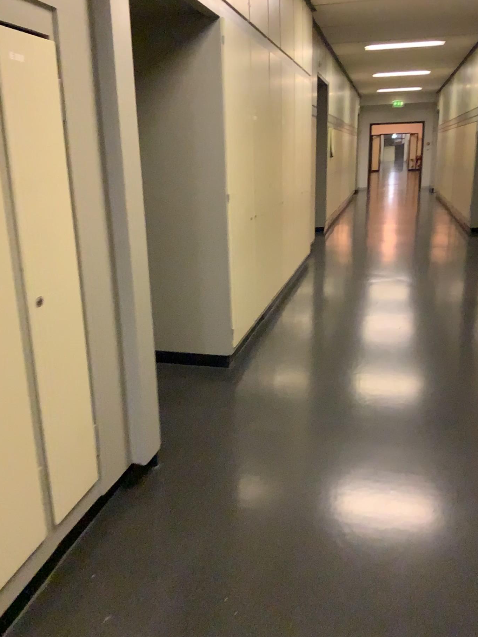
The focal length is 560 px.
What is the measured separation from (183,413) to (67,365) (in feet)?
4.20

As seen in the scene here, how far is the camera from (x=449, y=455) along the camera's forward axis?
266 cm

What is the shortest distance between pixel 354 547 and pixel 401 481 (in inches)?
19.8

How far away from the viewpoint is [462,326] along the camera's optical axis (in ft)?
14.6

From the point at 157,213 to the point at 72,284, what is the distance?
5.70ft

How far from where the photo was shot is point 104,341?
220 cm

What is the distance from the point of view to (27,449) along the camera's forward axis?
68.6 inches

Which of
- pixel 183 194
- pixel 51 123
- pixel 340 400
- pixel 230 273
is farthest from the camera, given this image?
pixel 230 273

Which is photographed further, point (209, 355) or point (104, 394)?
point (209, 355)

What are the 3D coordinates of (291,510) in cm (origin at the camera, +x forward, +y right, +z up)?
(228, 21, -78)

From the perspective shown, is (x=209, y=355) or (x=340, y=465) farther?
(x=209, y=355)

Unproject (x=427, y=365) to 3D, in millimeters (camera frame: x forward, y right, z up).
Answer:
(3758, 1266, -316)

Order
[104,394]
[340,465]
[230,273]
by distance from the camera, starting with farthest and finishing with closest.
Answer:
[230,273] > [340,465] > [104,394]

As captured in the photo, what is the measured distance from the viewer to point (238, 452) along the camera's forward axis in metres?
2.73

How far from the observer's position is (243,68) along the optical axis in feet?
12.4

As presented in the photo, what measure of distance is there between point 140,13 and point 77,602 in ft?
9.86

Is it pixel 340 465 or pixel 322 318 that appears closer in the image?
pixel 340 465

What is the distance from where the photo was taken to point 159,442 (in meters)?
2.82

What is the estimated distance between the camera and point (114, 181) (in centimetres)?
210

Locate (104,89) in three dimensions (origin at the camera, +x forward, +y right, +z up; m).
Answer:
(1.99, -0.49, 0.83)

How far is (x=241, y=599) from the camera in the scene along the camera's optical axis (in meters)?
1.84

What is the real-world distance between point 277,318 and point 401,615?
10.4ft

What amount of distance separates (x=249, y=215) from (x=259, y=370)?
1153 millimetres
